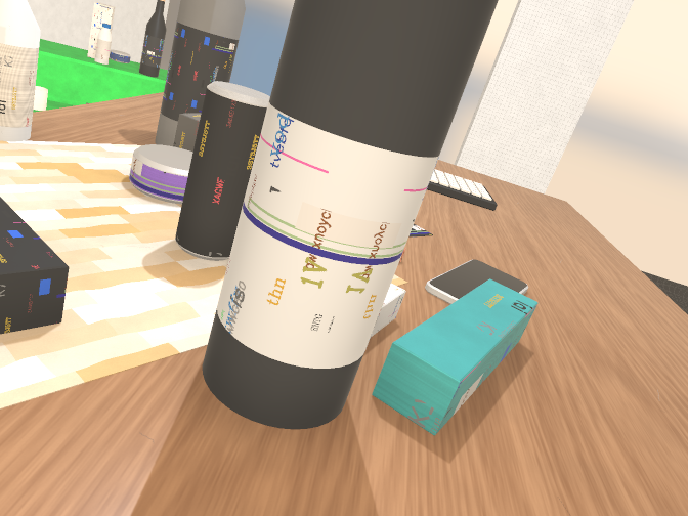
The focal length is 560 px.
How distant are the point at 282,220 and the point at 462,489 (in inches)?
6.70

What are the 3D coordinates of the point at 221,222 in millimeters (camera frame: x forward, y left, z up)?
(434, 96, 28)

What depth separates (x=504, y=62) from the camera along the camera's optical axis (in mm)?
2137

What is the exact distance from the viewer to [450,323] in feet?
1.263

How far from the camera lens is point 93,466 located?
9.25 inches

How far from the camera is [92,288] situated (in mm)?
358

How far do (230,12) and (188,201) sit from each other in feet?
1.050

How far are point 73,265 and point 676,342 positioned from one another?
603 mm

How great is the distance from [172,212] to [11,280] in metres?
0.243

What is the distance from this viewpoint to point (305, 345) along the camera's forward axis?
0.276 meters

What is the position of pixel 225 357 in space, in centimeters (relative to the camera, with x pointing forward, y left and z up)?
(29.2, 6.2, -5.2)

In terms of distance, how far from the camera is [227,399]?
29.5 centimetres

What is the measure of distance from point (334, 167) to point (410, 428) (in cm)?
17.0

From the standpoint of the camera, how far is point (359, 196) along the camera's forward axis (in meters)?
0.248

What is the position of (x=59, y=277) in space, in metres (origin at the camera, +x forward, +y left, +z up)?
(0.300, 0.156, -0.011)

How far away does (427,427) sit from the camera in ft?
1.090

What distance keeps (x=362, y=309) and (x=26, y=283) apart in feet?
0.580

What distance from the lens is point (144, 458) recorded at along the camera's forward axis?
0.813ft
